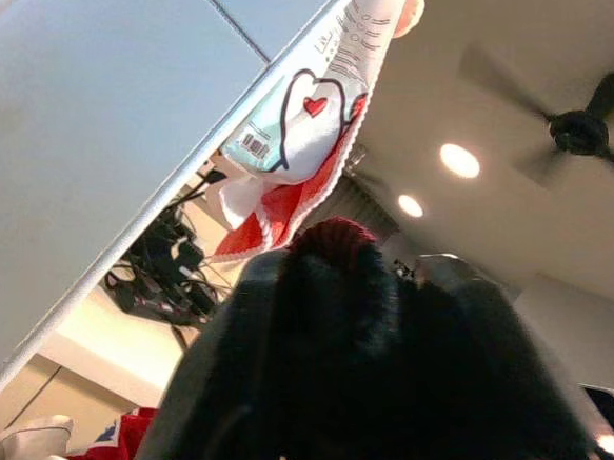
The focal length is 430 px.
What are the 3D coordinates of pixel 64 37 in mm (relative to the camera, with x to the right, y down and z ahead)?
(-139, -111, 248)

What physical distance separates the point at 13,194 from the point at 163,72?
115mm

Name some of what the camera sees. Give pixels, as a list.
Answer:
- ceiling fan (588, 130)

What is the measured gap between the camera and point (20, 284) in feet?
0.880

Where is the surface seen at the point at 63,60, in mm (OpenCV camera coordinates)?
(-141, -98, 251)

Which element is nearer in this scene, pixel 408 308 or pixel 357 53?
pixel 408 308

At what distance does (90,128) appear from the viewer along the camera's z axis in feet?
0.858

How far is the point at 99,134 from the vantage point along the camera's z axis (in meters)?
0.264

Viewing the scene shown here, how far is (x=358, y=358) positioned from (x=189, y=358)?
26mm

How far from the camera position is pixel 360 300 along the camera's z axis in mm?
71

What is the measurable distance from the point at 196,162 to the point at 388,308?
0.239 metres

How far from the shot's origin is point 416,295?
75 millimetres

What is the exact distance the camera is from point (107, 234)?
10.77 inches

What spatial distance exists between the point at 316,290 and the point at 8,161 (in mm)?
254

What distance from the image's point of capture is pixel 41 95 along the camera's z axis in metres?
0.251

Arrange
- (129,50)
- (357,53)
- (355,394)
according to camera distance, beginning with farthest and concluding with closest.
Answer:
(357,53) > (129,50) > (355,394)

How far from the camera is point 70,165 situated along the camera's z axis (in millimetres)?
262

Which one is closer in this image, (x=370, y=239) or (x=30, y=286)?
(x=370, y=239)
